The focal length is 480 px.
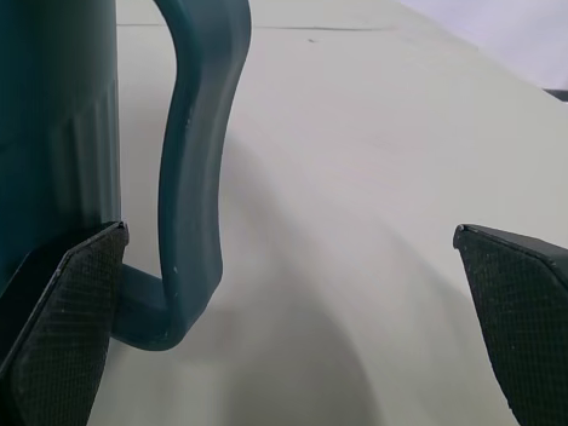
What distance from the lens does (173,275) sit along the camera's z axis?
82 millimetres

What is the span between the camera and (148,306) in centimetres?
9.1

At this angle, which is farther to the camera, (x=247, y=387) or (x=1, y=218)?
(x=247, y=387)

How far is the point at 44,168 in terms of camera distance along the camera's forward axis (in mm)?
73

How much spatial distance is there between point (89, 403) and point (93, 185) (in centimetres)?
3.7

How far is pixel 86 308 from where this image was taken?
2.85 inches

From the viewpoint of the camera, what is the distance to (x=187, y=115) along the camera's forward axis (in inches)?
2.59

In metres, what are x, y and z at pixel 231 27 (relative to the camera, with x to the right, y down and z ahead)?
(-0.007, -0.027, 0.068)

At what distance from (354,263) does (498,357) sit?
2.54 inches

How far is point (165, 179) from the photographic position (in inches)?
2.82

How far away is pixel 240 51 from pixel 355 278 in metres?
0.088

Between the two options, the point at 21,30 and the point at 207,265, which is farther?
the point at 207,265

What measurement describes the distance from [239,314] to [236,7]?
7.9 centimetres

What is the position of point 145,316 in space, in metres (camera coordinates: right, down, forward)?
(-0.027, 0.020, 0.091)

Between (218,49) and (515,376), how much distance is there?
0.232ft

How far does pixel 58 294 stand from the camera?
63 mm

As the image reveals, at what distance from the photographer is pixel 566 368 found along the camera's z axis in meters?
0.070

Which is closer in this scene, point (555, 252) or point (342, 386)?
point (555, 252)

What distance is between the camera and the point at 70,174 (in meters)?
0.076

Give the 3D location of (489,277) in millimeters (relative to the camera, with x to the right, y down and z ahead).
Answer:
(38, 12, 91)

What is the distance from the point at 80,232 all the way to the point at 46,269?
0.55 inches
